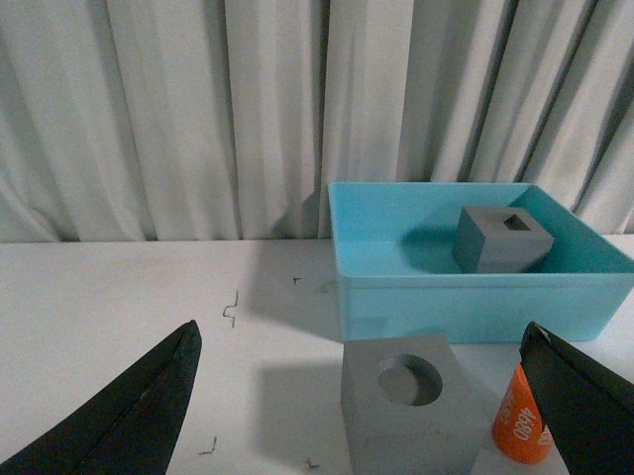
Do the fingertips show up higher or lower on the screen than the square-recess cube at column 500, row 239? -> Lower.
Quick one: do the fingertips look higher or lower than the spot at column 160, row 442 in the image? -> Higher.
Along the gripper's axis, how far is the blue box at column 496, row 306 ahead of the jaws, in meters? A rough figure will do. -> 0.24 meters.
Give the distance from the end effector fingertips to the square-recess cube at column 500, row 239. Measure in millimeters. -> 439 millimeters.
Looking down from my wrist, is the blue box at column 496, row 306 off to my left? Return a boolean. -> False
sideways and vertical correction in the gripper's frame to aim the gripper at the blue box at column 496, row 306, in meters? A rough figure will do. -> Right by 0.18 meters, down by 0.19 meters.
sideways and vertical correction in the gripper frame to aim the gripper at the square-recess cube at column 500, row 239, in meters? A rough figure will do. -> Right by 0.22 meters, down by 0.17 meters.
